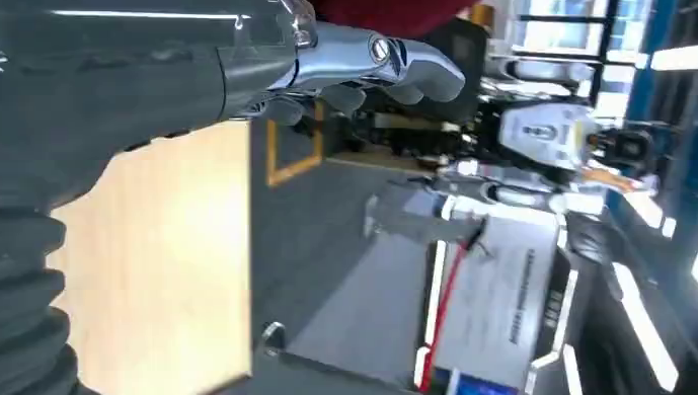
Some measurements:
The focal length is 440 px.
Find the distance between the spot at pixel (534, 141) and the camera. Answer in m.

1.78 m

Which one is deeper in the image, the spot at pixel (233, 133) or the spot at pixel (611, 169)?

The spot at pixel (611, 169)

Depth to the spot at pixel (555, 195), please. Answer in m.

1.86 m

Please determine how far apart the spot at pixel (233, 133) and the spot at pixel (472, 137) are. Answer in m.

1.56 m

